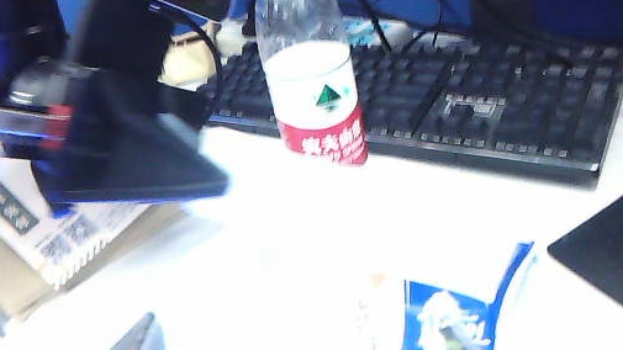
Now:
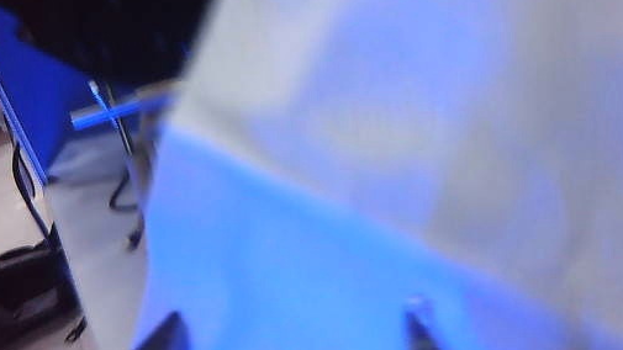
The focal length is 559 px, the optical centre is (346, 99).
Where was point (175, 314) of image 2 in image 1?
on the gripper
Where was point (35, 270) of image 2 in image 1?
out of view
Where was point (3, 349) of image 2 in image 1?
out of view
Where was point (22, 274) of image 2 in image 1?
out of view
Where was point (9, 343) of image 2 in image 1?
out of view
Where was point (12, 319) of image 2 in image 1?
out of view
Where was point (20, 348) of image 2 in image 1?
out of view
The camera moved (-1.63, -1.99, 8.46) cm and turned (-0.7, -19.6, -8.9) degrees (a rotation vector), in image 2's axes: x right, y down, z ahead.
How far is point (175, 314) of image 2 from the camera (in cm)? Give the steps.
In image 1: it moves with the camera, so can't triangulate
Depth by eye ≈ 9.1 cm
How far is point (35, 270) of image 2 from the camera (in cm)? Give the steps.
In image 1: out of view, so can't triangulate
Depth by eye ≈ 168.7 cm
